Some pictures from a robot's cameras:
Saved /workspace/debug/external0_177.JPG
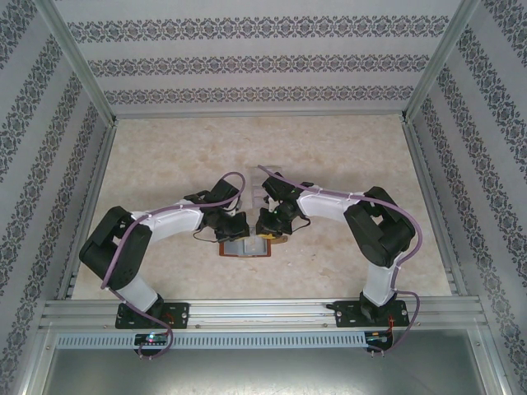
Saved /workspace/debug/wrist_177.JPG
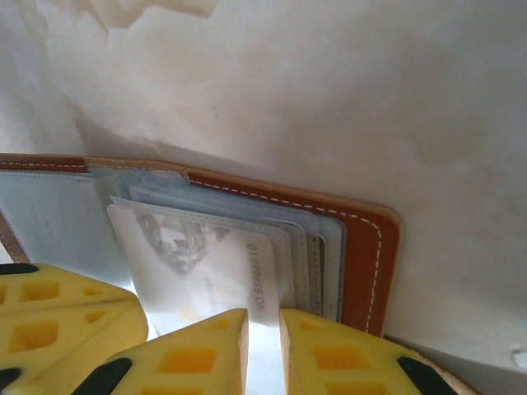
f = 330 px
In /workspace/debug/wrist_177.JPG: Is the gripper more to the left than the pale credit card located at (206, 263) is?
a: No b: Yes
a
